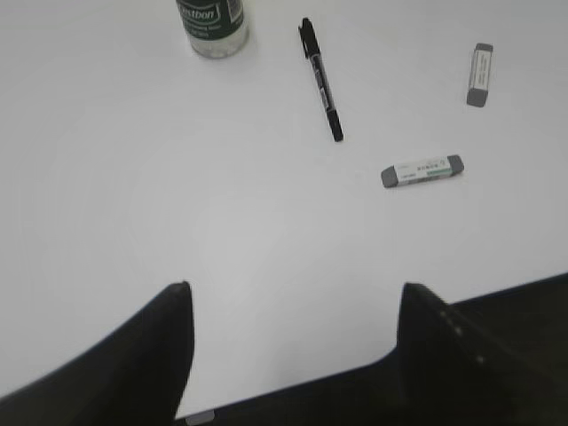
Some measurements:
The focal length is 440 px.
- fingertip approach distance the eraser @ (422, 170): 240 millimeters
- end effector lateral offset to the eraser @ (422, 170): Right by 108 millimeters
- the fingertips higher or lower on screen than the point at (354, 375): Higher
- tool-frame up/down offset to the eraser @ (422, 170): Down by 32 millimeters
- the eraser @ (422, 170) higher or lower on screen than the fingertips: Higher
